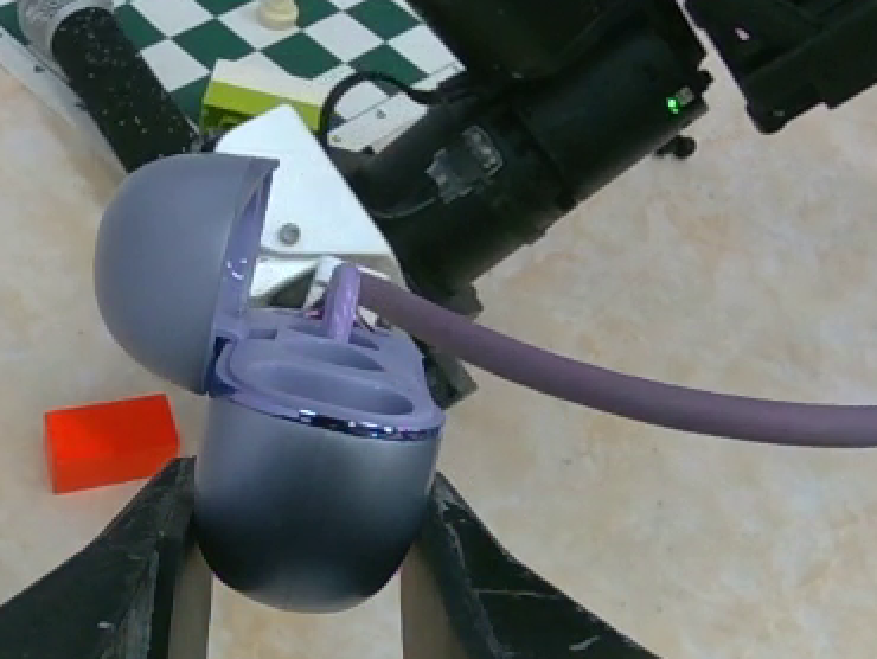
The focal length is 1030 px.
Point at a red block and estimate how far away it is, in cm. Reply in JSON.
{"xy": [112, 439], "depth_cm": 40.2}
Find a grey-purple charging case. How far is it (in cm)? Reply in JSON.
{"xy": [316, 463], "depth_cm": 10.7}
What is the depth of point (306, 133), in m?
0.29
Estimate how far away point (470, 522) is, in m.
0.12
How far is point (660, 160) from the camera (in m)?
0.61
